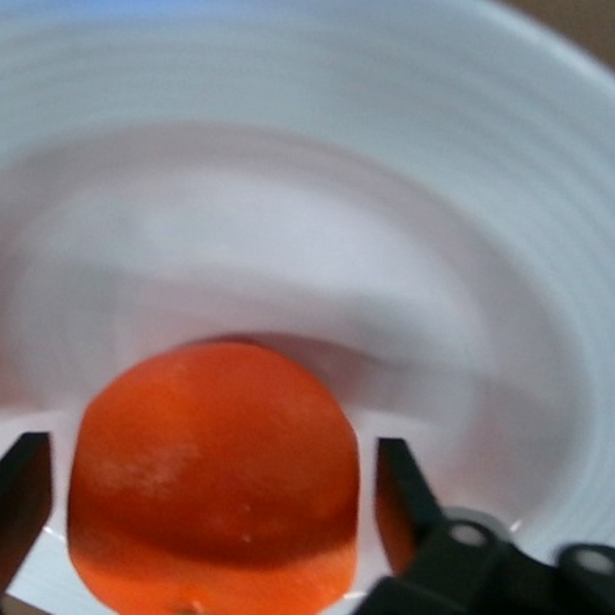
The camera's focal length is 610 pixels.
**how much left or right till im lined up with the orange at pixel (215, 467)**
From here, 0.1 inches to the right.

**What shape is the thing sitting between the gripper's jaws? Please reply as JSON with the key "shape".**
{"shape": "round"}

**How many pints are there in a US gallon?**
8 pints

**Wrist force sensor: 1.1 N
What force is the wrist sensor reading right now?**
The wrist force sensor is reading 1.1 N.

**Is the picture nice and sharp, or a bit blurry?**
It's a bit blurry, with soft detail across the white dish.

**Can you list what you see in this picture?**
I can see an orange fruit, a white bowl or dish, the dark jaws of a gripper, and a bit of brown surface at the corners.

